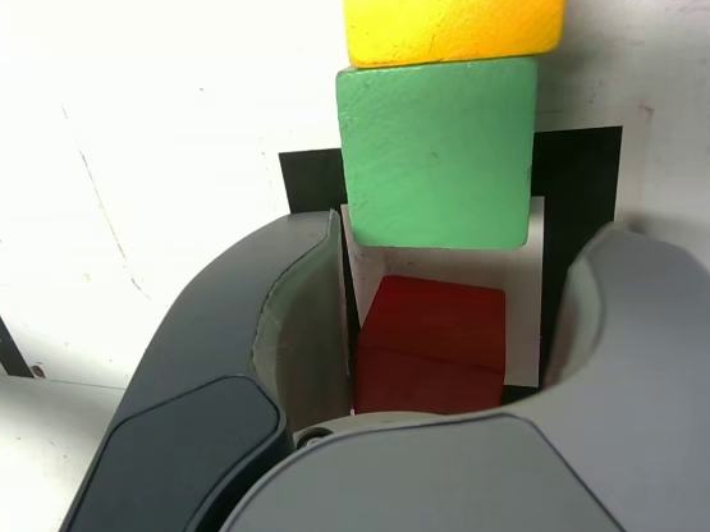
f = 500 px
Which of the spot at 238,225 and the spot at 321,40 is at the greater distance from the camera?
the spot at 238,225
Give me the direct distance from the spot at 32,127 to the spot at 569,257. Round it.
approximately 0.19 m
Is the separation between the spot at 595,92 and the camera under 0.07 m?
no
For this image, is the camera closer to the spot at 77,278 or not, when compared with the spot at 571,496?
no
Which of the spot at 32,127 and the spot at 569,257 is at the front, depth-wise?
the spot at 569,257
